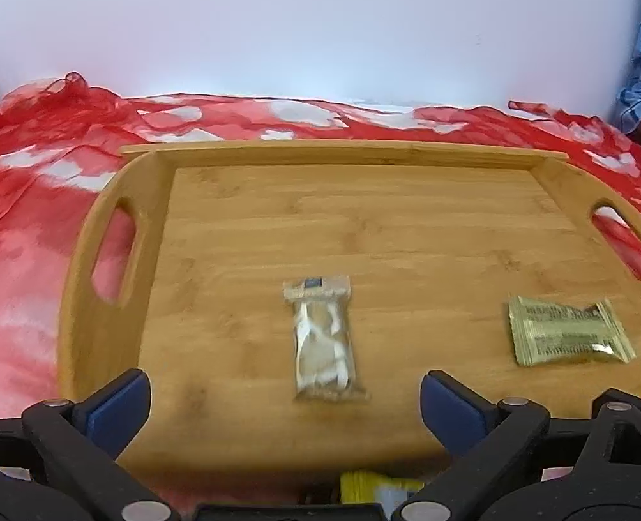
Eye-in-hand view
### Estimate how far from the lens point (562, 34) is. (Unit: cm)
55.3 cm

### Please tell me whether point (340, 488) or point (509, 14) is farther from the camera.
Point (509, 14)

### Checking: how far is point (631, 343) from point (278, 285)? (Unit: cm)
21.5 cm

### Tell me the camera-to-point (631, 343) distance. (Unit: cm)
23.9 cm

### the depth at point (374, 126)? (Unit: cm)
46.9 cm

